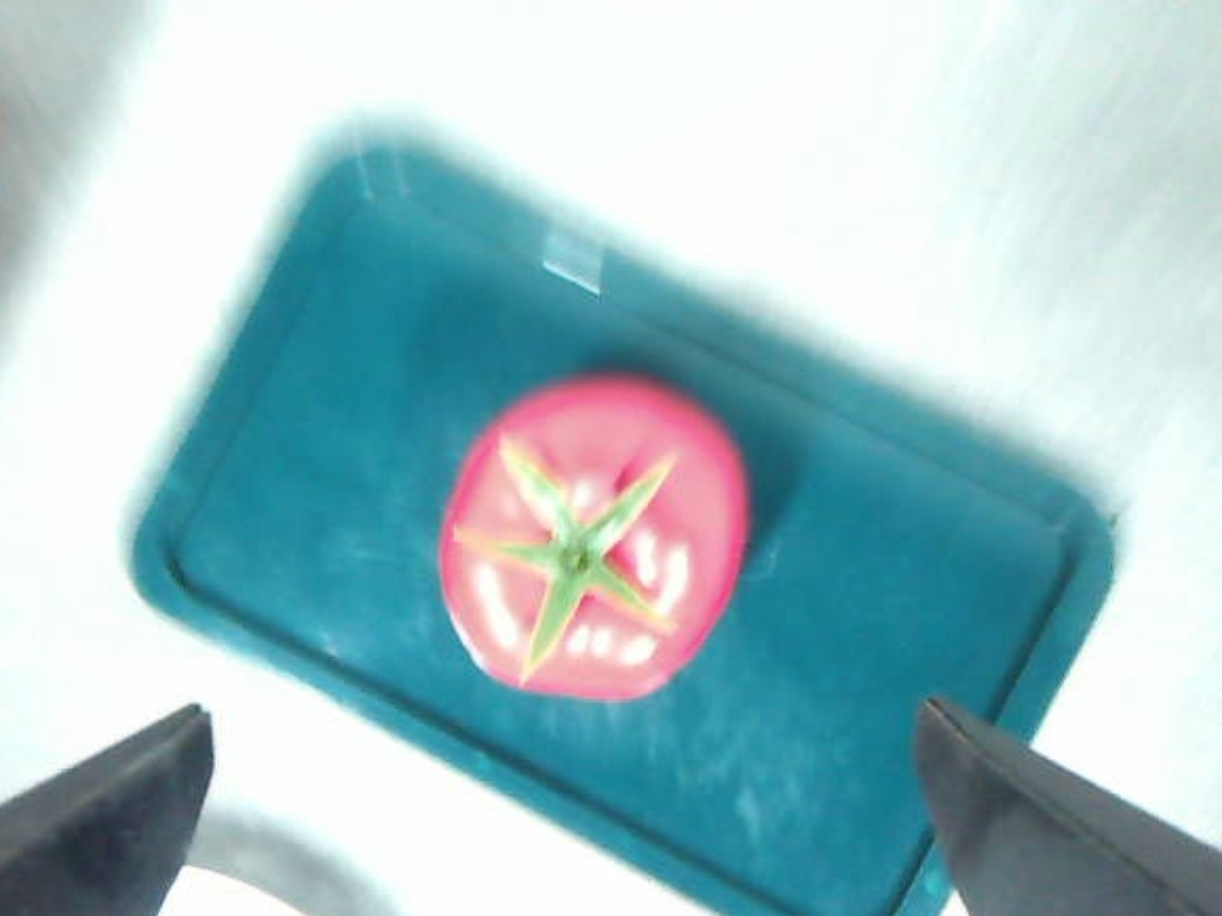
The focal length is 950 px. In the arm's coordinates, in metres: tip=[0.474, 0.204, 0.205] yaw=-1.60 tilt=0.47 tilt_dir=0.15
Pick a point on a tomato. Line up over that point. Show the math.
Tomato: at (596, 522)
Going straight down, the gripper lands at: (603, 667)
Error right in the image ≈ -0.001 m
Error up in the image ≈ 0.033 m
Image right, in the arm's axes = (cos(yaw), sin(yaw)) = (cos(-1.60), sin(-1.60)) = (-0.029, -1.000)
Image up, in the arm's axes = (-sin(yaw), cos(yaw)) = (1.000, -0.029)
Move = error right × image right + error up × image up = -0.001 × (-0.029, -1.000) + 0.033 × (1.000, -0.029) = (0.033, 0.000) m
Target = tip + move = (0.474, 0.204) + (0.033, 0.000) = (0.507, 0.204) m
Distance to move = √(0.033² + 0.000²) = 0.033 m
Lined up to begin with (within 0.02 m)? 0.033 ≥ 0.02, so no
